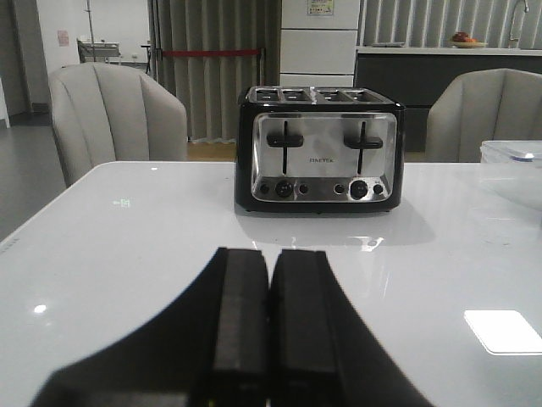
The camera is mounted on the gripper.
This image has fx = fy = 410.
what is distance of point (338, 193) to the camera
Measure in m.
Approximately 0.632 m.
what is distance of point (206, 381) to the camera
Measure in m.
Approximately 0.068 m.
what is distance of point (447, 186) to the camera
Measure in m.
Approximately 0.794 m.
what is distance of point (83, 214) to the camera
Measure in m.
Approximately 0.643 m.
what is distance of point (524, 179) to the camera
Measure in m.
Approximately 0.692 m.
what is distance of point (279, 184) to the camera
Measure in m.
Approximately 0.631 m.
